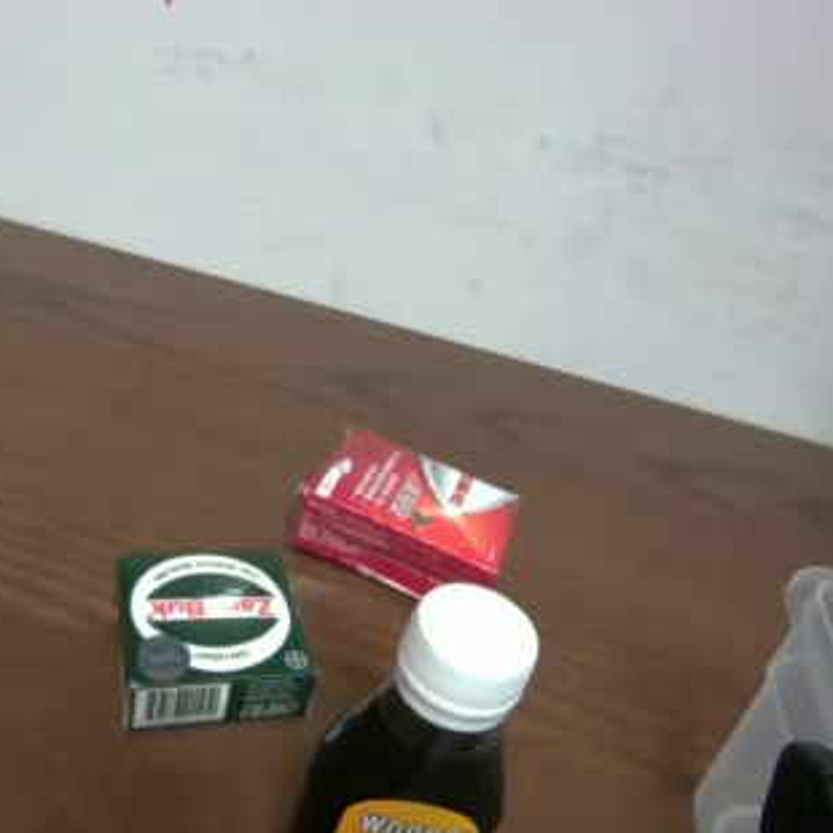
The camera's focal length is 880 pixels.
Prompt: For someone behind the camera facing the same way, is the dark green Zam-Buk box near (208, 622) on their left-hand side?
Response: Yes

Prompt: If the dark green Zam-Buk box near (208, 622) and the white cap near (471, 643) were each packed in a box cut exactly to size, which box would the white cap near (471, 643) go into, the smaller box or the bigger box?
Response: The smaller box

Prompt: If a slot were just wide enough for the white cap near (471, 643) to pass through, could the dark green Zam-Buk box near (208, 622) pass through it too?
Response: No

